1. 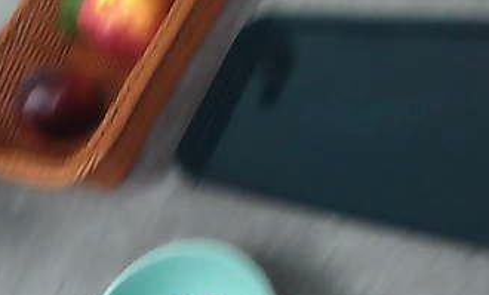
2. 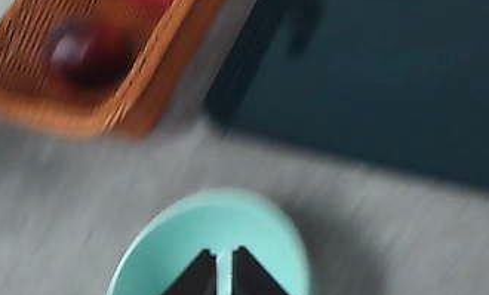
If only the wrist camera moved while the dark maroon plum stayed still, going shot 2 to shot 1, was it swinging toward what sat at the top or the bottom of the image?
The top
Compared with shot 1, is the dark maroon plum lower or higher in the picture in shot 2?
Higher
